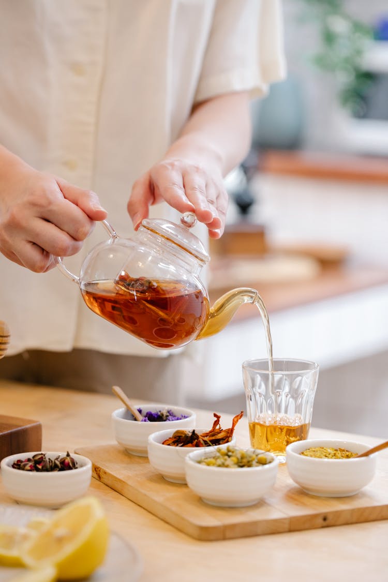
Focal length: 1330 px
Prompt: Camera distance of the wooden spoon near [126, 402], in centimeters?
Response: Roughly 124.2cm.

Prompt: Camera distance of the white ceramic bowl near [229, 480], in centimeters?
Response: Roughly 106.8cm.

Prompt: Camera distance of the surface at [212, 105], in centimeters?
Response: Roughly 151.9cm.

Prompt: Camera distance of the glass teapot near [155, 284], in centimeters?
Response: Roughly 116.6cm.

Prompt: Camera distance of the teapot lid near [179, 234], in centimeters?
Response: Roughly 118.3cm.

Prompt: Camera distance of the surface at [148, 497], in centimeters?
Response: Roughly 111.3cm.

